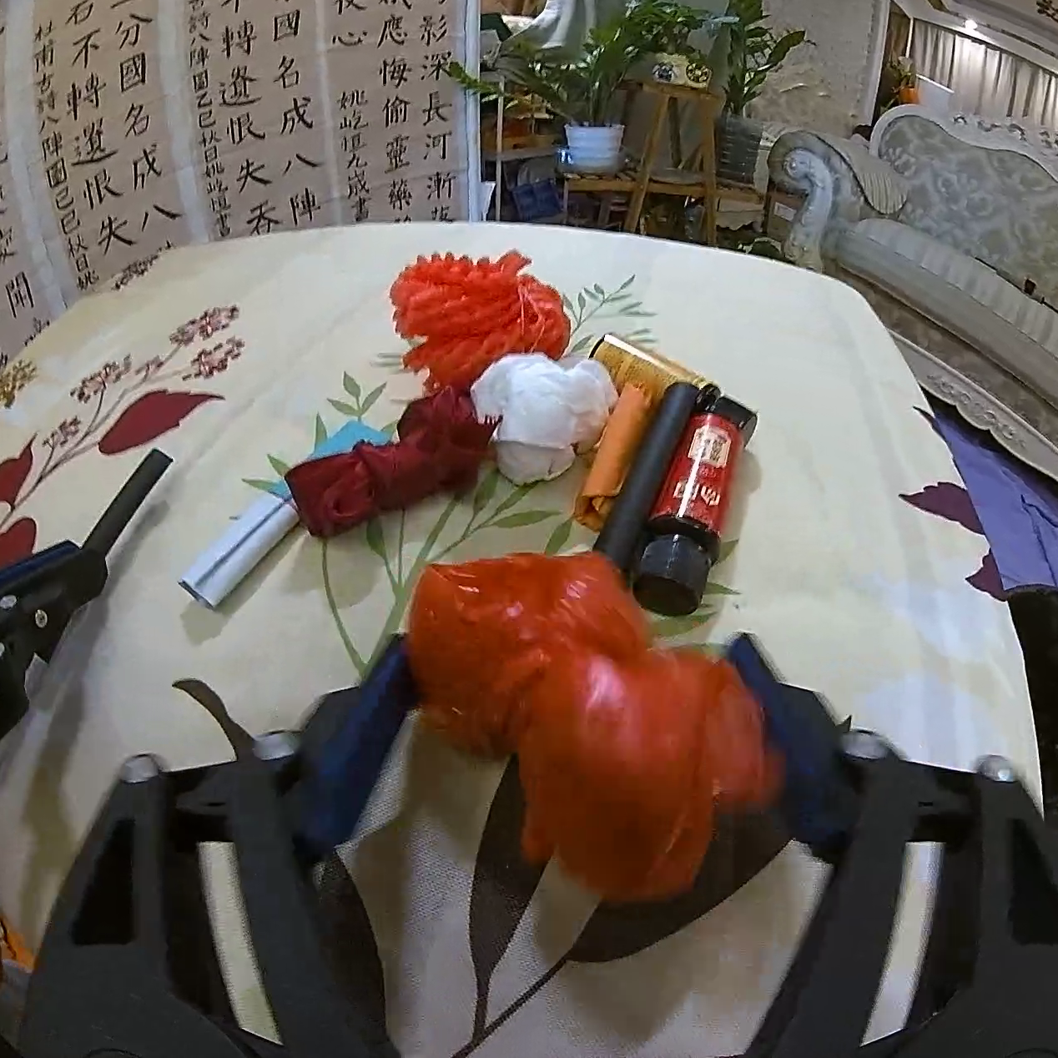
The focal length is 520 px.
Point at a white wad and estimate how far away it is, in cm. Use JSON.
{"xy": [547, 420], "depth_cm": 15.5}
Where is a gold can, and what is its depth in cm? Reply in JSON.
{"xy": [647, 361], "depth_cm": 19.3}
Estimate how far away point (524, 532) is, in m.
0.16
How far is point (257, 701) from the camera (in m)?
0.12
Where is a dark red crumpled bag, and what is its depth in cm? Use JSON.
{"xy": [389, 466], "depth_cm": 15.1}
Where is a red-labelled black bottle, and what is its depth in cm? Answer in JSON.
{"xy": [697, 499], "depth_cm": 14.7}
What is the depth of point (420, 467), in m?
0.16
